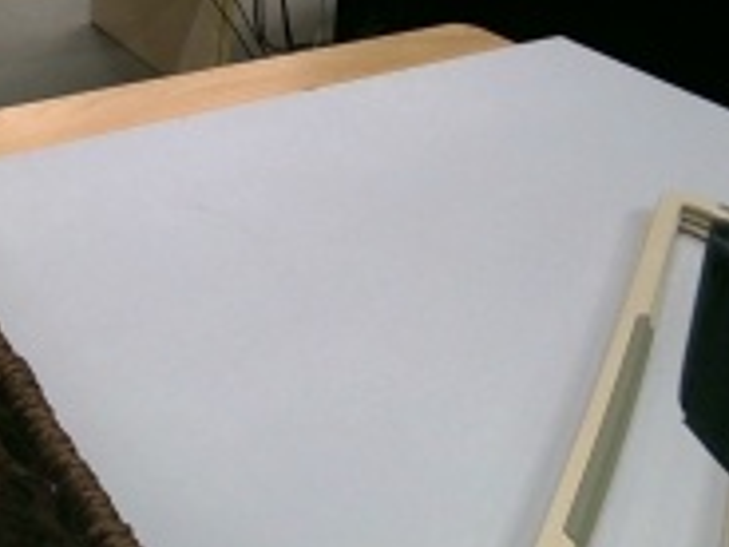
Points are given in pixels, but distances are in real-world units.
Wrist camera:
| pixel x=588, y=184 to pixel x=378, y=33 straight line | 1.127 metres |
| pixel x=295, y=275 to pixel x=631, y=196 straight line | 0.240 metres |
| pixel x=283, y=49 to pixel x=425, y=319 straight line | 1.723 metres |
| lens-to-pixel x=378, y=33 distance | 1.614 metres |
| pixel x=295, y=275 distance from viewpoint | 0.425 metres |
